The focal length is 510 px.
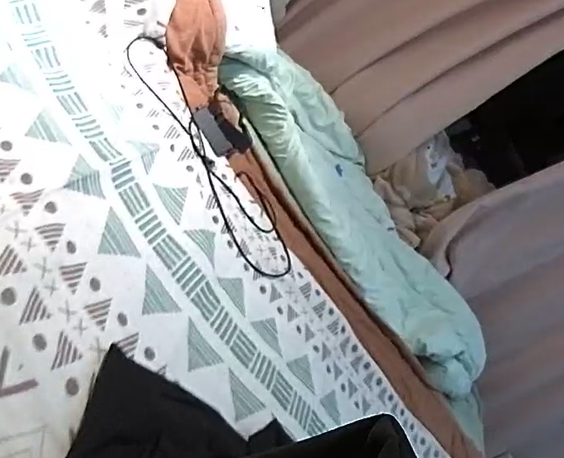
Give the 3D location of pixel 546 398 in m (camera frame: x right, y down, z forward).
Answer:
(1.007, 0.635, 1.680)

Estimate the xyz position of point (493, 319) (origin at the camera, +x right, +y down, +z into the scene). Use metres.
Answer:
(0.760, 0.317, 1.710)

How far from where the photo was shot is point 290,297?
845mm

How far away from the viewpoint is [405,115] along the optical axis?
1.492 m

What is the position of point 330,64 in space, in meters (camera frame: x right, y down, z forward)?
(0.131, -0.537, 1.593)

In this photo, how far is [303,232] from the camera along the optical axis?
107.0cm

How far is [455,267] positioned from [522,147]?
29.25 inches

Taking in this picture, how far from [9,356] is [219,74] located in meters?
0.839

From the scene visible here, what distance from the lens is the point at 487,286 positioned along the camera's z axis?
1659 millimetres

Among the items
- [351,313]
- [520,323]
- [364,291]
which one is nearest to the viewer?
[351,313]

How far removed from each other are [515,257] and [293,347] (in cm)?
115.2

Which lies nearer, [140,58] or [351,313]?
[140,58]

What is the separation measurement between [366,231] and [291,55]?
69.2 centimetres

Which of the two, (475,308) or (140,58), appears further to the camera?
(475,308)

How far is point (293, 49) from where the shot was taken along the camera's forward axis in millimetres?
1643

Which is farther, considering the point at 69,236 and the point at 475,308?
the point at 475,308

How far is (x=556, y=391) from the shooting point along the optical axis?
65.57 inches

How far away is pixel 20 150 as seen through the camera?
18.70 inches

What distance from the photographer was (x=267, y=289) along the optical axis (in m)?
0.804

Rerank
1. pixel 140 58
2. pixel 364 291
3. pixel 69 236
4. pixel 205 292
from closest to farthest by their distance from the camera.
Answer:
pixel 69 236 < pixel 205 292 < pixel 140 58 < pixel 364 291

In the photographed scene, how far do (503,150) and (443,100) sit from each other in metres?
0.709

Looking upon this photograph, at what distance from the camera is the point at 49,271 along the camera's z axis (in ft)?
1.410

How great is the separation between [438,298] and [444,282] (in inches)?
4.32
